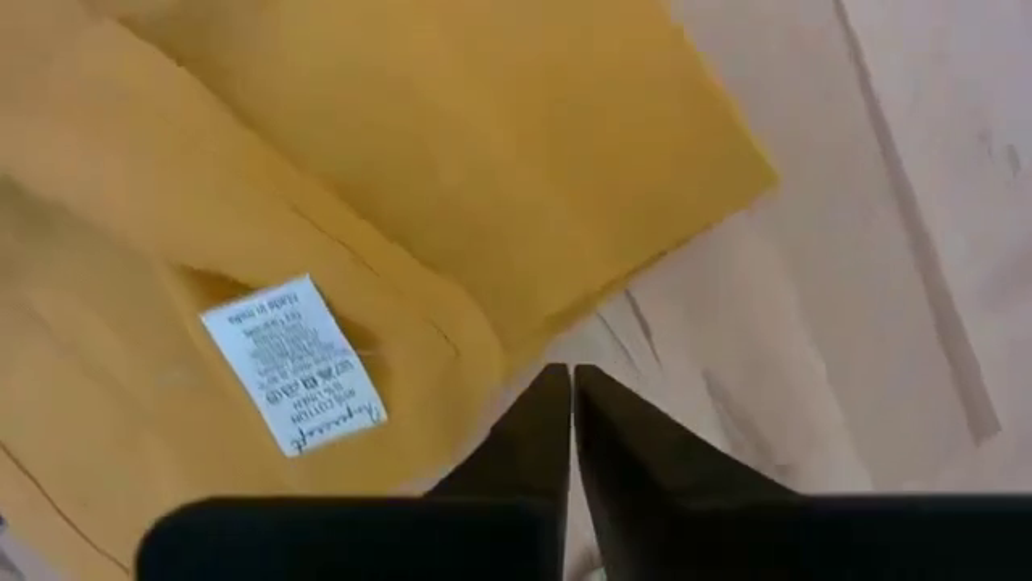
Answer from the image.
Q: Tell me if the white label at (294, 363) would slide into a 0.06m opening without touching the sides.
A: yes
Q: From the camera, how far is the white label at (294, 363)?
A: approx. 13.9cm
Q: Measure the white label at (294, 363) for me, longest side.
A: approx. 4.5cm
